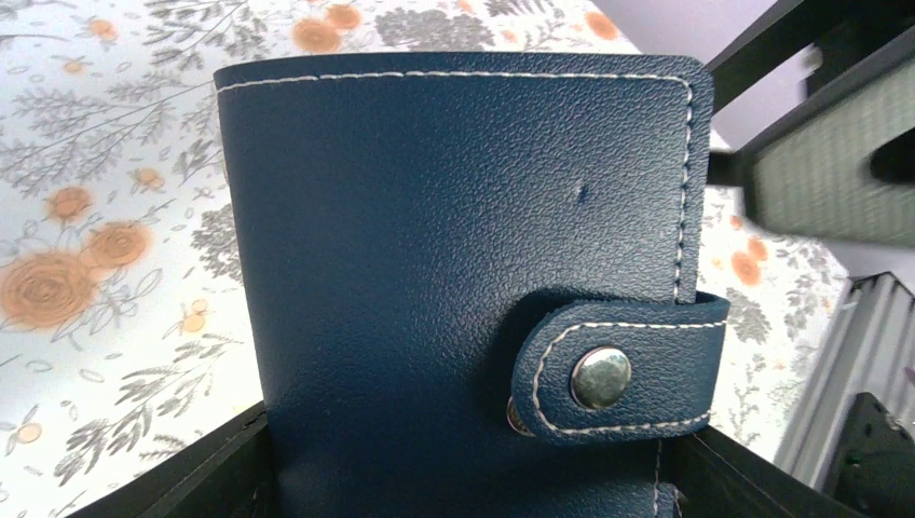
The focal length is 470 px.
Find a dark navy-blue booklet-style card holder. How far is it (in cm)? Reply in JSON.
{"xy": [432, 248], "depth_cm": 6.7}
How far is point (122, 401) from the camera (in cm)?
25.4
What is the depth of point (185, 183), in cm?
31.5
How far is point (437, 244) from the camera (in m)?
0.067
